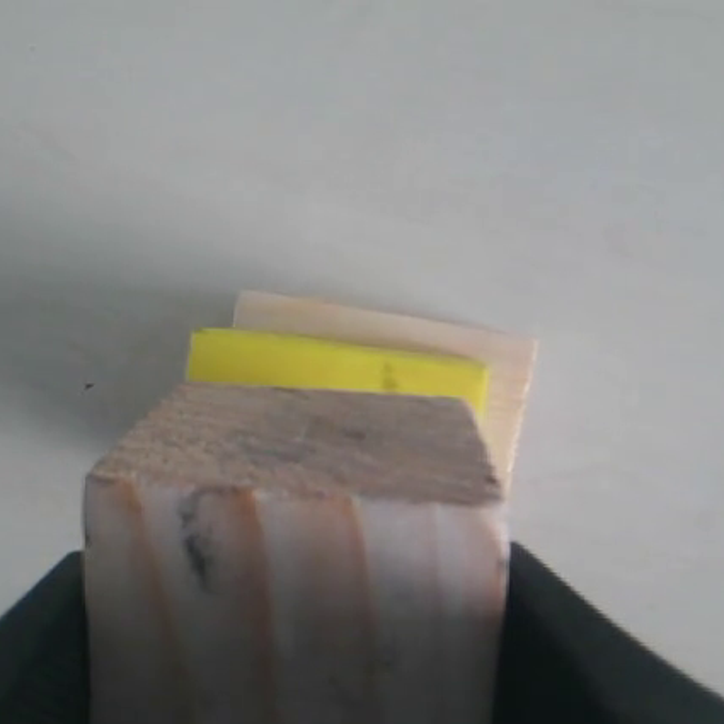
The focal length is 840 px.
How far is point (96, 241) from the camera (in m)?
0.327
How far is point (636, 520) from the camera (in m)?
0.288
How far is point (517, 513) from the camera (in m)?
0.296
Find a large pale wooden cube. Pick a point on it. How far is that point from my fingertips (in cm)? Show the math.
Where the fingertips would meet: pixel (292, 611), depth ≈ 12.0 cm
Large pale wooden cube: pixel (297, 554), depth ≈ 9.1 cm
Forward = object depth - fingertip depth = 9.1 - 12.0 = -2.9 cm
Right of the fingertips ≈ 0.0 cm
Down from the fingertips ≈ -1.4 cm
Total distance = sqrt(forward^2 + right^2 + down^2) = sqrt((-2.9)^2 + 0.0^2 + (-1.4)^2) = 3.2 cm
